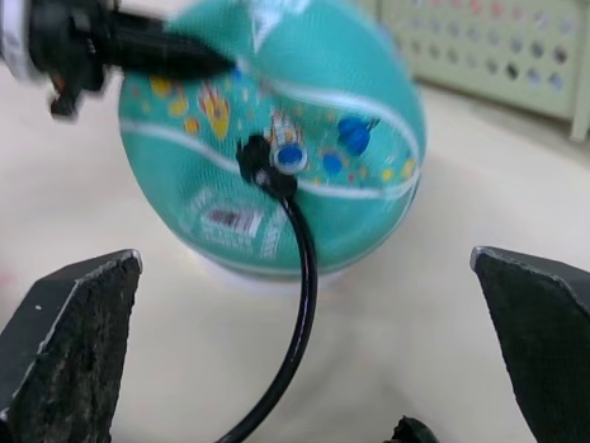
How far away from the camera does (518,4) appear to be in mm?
405

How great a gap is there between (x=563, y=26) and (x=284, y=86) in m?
0.268

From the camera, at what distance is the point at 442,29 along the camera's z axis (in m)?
0.449

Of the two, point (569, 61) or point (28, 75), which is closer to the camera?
point (28, 75)

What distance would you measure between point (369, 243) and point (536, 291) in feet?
0.558

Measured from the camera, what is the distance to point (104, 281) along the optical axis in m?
0.081

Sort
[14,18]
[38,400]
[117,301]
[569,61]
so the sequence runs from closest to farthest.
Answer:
1. [38,400]
2. [117,301]
3. [14,18]
4. [569,61]

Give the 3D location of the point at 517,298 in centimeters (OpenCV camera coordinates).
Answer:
(3.9, 1.3, 8.9)

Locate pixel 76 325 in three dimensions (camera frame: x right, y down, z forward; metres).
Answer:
(-0.031, 0.015, 0.069)

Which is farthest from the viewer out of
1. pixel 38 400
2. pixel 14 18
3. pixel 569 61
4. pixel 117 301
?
pixel 569 61

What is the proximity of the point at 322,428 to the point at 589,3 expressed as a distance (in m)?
0.354

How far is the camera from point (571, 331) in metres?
0.074

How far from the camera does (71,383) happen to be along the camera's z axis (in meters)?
0.066

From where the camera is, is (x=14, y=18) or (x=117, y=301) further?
(x=14, y=18)

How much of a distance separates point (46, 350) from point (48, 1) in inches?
9.47

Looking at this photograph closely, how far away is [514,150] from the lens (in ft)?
1.432

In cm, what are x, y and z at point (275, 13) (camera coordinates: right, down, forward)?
(-1.0, -10.5, 25.2)

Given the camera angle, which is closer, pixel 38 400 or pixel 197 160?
pixel 38 400

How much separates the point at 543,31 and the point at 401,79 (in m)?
0.224

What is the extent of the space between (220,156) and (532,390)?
21.7 cm

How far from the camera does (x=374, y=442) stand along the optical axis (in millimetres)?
245

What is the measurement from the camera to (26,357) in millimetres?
58

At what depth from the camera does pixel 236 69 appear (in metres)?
0.273
